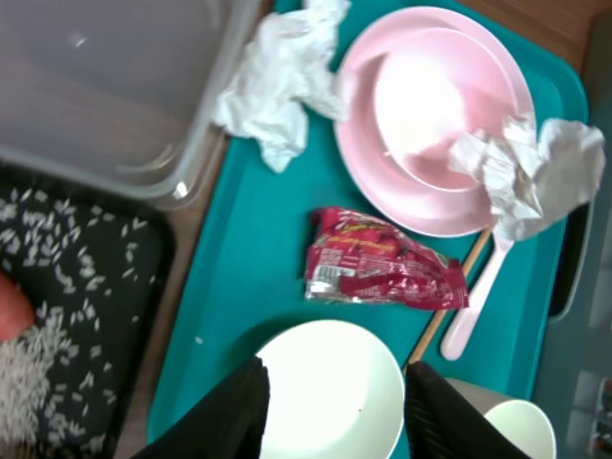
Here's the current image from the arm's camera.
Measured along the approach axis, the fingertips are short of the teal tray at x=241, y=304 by seventeen centimetres.
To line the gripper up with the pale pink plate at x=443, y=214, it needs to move nine centimetres right.
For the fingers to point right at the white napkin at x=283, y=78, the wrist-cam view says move up.
